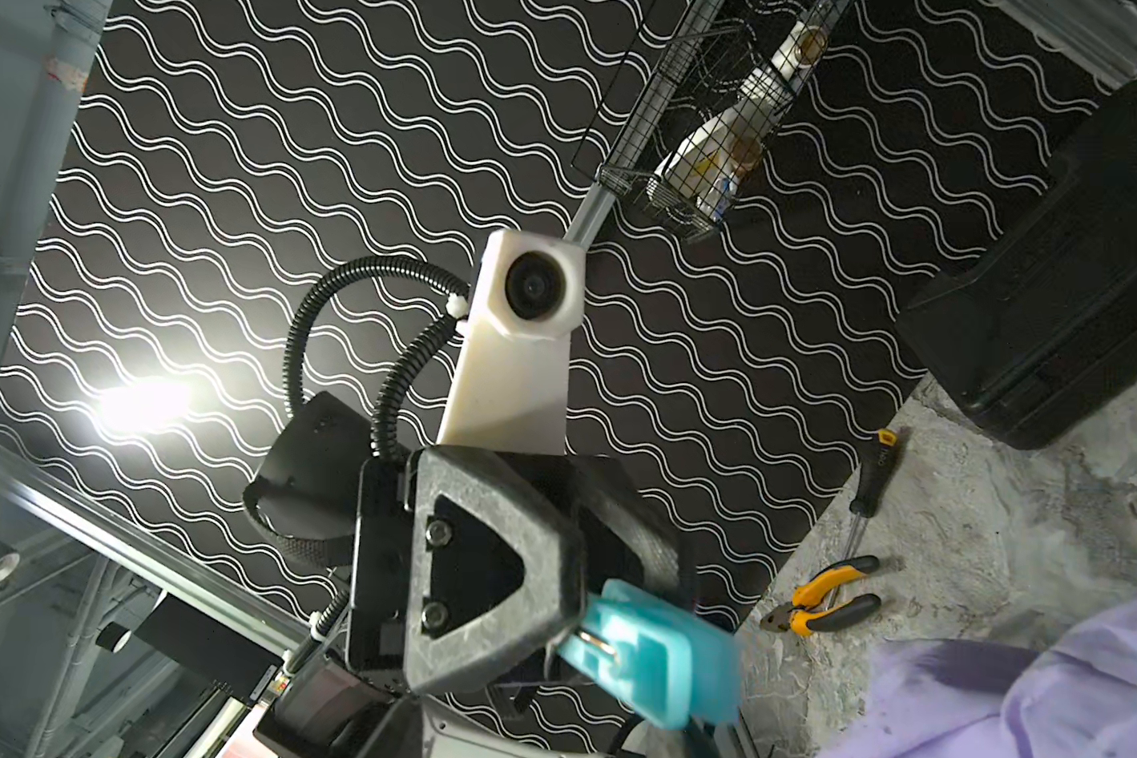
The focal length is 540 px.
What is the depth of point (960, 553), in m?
0.435
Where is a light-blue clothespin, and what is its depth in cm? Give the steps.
Location: (652, 654)
Endpoints: (589, 606), (738, 712)
Size in pixels = √((738 − 589)² + (712 − 606)²) = 183 px
Physical size ≈ 2.9 cm
Depth = focal length × physical size ÷ size in pixels = 540 × 2.9 ÷ 183 = 8.6 cm
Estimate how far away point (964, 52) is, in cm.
57.8
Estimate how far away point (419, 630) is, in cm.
14.9
